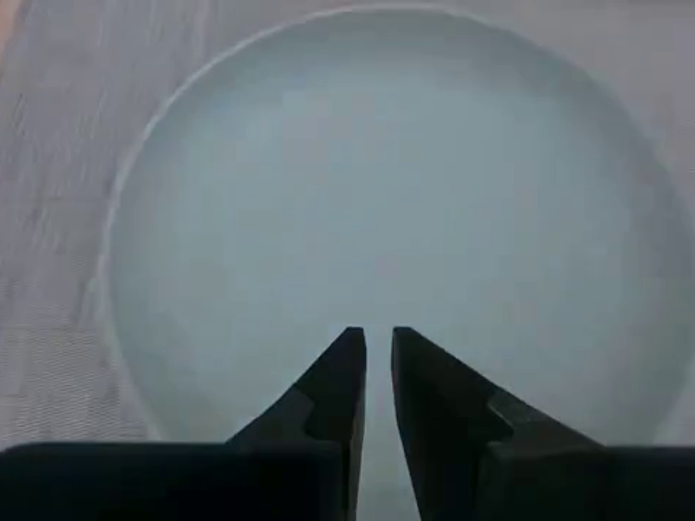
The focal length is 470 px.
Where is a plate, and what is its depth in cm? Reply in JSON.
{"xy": [394, 174], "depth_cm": 19.0}
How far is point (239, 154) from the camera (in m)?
0.195
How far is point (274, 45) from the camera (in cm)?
18.7
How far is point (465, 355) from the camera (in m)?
0.164
